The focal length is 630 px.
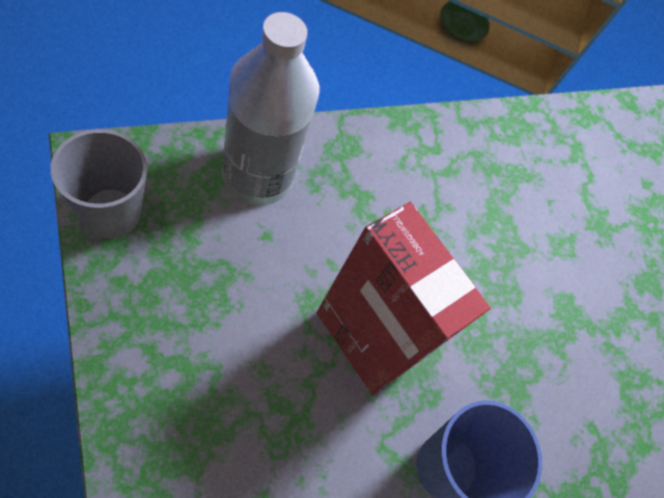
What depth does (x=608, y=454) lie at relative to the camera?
563mm

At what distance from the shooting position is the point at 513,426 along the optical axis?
1.556ft

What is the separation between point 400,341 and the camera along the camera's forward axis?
0.439 meters

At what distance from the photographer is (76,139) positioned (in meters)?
0.498

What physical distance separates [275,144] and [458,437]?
0.289 metres

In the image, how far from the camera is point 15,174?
1277mm

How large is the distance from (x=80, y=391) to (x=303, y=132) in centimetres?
26.8

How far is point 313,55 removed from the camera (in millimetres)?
1554

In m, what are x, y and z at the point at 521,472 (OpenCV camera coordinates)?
(0.142, 0.168, 0.468)

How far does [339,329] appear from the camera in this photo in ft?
1.740

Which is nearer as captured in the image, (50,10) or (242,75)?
(242,75)

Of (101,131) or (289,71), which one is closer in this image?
(289,71)

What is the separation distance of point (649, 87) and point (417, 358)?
552 millimetres

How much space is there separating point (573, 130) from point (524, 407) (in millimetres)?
333

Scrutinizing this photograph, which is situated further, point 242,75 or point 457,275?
point 242,75

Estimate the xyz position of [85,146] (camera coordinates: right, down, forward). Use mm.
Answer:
(-197, -82, 510)

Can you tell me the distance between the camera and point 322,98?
4.945 feet
